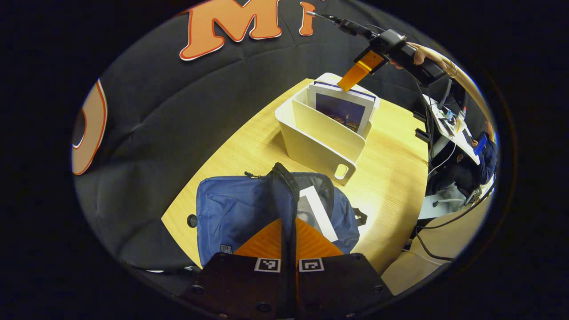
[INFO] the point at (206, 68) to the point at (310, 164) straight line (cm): 44
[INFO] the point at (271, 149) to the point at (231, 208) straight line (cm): 28
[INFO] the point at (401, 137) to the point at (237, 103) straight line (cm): 70
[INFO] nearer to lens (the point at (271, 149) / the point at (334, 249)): point at (334, 249)
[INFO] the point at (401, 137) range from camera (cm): 46
